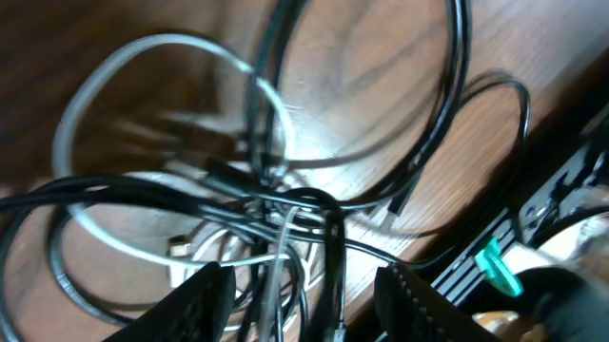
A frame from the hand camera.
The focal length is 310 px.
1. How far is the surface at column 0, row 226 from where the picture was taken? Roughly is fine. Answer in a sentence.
From the look of it, the surface at column 0, row 226 is 11 cm from the camera.
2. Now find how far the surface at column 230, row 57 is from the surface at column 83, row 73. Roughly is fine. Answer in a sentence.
As the crow flies, the surface at column 83, row 73 to the surface at column 230, row 57 is 5 cm.
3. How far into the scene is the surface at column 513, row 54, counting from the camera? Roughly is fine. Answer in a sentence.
Measured from the camera, the surface at column 513, row 54 is 19 cm away.
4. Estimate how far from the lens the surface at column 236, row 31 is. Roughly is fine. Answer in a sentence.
From the viewpoint of this photo, the surface at column 236, row 31 is 12 cm away.
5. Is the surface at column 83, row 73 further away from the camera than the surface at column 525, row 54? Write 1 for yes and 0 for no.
0
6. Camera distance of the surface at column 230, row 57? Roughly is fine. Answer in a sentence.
Relative to the camera, the surface at column 230, row 57 sits at a depth of 12 cm.
